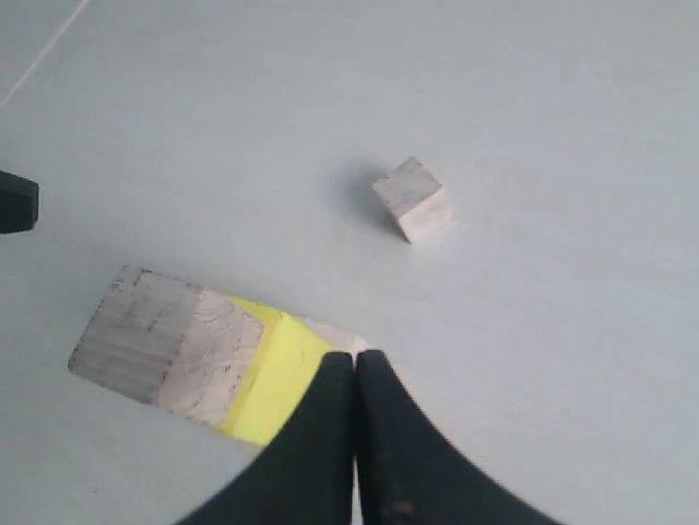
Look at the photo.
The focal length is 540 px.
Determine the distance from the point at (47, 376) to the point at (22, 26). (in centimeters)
59.7 centimeters
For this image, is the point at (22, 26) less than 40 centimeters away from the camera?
no
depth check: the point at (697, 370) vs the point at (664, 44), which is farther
the point at (664, 44)
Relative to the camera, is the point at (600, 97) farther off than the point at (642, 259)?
yes
